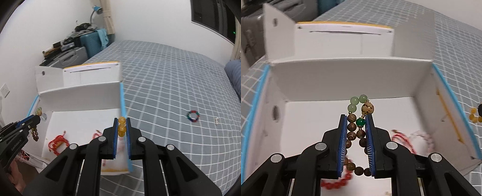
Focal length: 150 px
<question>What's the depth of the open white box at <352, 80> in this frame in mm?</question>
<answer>286mm</answer>
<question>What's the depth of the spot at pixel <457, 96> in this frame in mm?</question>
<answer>392mm</answer>
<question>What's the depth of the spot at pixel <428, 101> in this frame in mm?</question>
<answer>304mm</answer>
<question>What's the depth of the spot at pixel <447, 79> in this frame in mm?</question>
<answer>446mm</answer>
